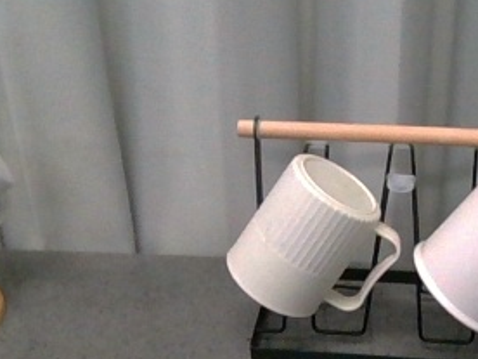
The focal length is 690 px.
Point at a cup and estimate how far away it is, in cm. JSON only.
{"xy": [316, 219], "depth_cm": 47.0}
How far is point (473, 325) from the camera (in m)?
0.482
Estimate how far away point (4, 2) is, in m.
0.560
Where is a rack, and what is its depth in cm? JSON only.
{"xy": [400, 332], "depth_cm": 58.7}
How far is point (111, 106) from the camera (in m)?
0.633
